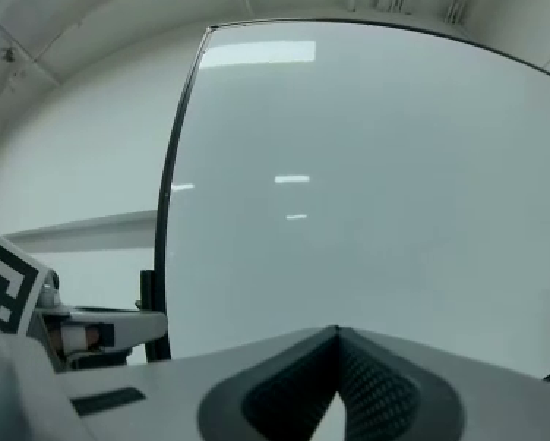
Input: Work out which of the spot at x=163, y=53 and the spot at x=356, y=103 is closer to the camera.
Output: The spot at x=356, y=103.
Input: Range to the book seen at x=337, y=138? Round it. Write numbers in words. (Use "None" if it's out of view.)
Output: None
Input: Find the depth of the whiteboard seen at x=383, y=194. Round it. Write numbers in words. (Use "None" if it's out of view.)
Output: Thirty-five centimetres.
